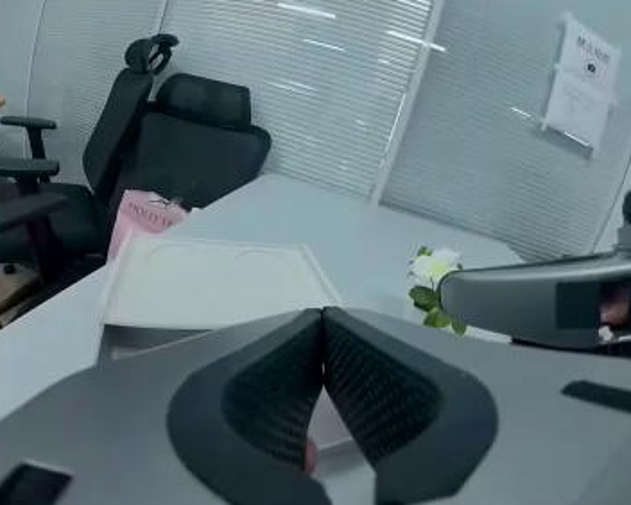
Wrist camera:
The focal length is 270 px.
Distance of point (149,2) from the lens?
72.4 centimeters

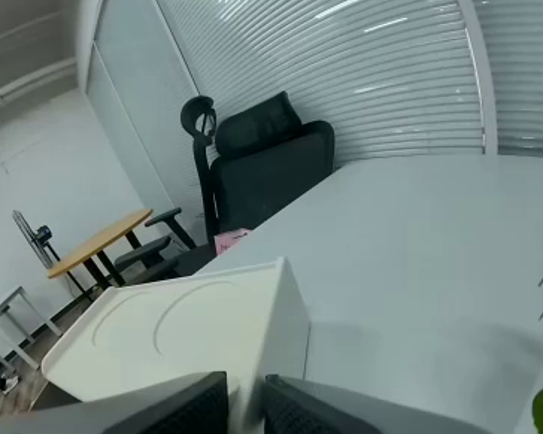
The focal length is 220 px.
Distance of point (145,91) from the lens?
136.4 centimeters

